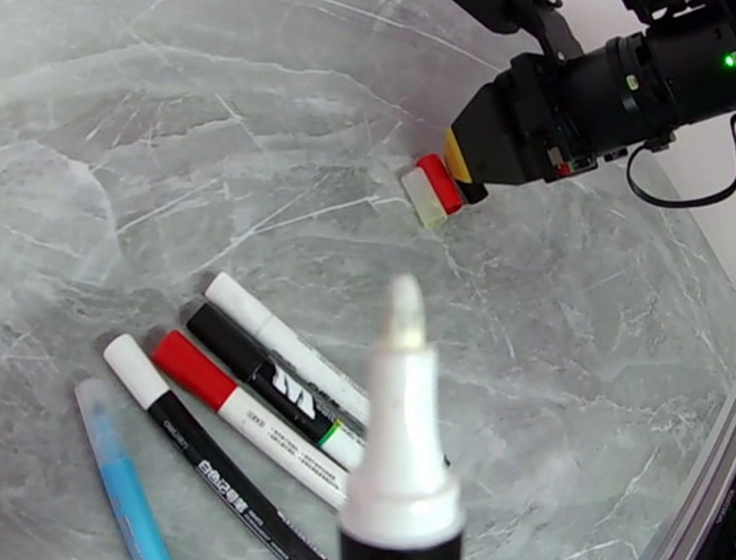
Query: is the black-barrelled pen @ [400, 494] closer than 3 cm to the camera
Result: No
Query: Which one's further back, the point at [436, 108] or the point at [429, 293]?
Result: The point at [436, 108]
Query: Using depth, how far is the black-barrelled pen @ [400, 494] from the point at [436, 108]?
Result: 37.5 cm
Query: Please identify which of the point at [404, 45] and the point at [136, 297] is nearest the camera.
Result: The point at [136, 297]
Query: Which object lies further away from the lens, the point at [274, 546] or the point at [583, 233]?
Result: The point at [583, 233]
